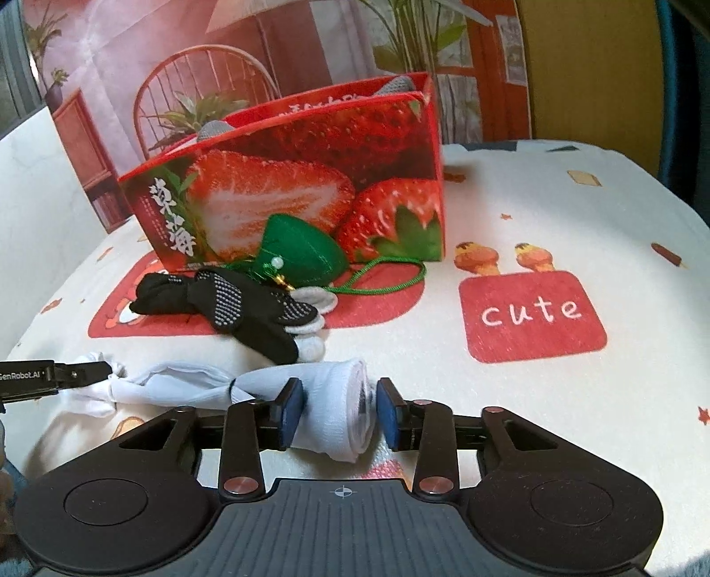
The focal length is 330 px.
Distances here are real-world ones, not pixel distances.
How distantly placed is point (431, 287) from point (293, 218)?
0.119 m

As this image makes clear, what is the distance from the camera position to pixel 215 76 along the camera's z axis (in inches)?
21.98

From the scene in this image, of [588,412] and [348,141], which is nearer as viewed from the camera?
[588,412]

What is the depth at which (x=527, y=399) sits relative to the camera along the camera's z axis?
15.3 centimetres

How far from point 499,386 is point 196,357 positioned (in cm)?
21.5

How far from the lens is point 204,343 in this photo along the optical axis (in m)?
0.255

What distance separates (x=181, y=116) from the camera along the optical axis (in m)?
0.633

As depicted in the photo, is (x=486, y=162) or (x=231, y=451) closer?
(x=231, y=451)

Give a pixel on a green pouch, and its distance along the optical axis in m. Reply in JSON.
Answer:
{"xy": [302, 249], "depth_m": 0.246}

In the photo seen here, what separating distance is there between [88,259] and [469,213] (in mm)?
678

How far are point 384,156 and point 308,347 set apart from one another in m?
0.135

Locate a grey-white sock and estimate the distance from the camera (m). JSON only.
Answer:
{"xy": [311, 302], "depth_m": 0.240}

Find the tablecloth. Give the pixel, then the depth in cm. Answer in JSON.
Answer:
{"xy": [533, 311], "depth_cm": 19.5}

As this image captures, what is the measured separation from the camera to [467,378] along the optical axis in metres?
0.175

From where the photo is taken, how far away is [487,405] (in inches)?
6.27

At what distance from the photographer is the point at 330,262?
0.250 metres

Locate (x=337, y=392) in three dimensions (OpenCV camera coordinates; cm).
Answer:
(0.0, 3.0, 12.5)

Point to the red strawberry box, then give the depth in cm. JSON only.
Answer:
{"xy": [311, 178], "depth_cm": 23.0}

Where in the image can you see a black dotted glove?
[235, 302]

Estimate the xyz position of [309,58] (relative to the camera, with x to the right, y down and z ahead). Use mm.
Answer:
(-58, -502, 521)

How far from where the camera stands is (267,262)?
255 mm

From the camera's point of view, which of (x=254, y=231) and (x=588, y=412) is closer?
(x=588, y=412)
